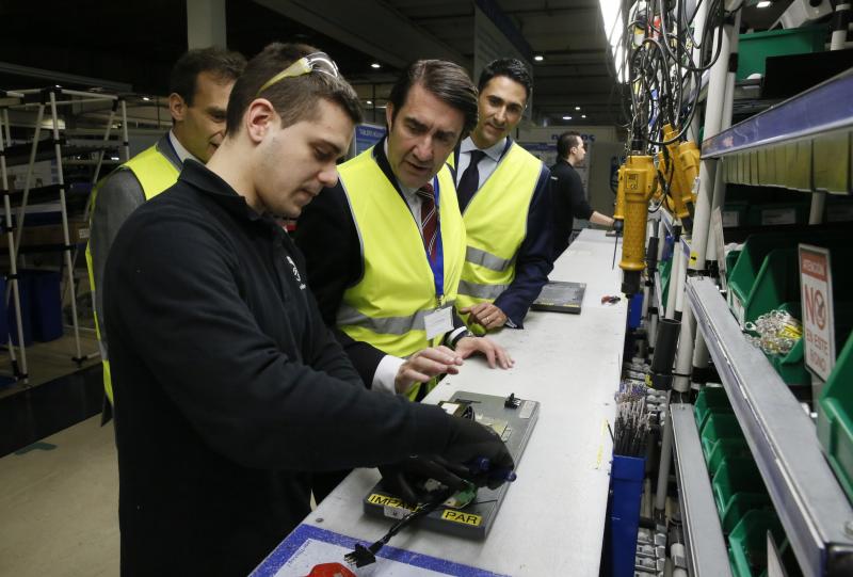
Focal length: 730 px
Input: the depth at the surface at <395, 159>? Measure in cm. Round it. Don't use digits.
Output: one hundred seventy-eight centimetres
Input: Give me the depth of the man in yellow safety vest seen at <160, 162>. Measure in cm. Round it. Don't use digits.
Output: one hundred ninety-nine centimetres
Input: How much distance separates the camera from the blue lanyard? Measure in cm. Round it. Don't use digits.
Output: one hundred eighty-eight centimetres
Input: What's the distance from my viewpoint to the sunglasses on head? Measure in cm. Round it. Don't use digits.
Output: one hundred twenty-one centimetres
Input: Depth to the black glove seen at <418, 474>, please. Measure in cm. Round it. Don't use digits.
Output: one hundred twenty-seven centimetres
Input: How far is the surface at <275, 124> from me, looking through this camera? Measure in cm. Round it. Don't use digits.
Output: one hundred nineteen centimetres
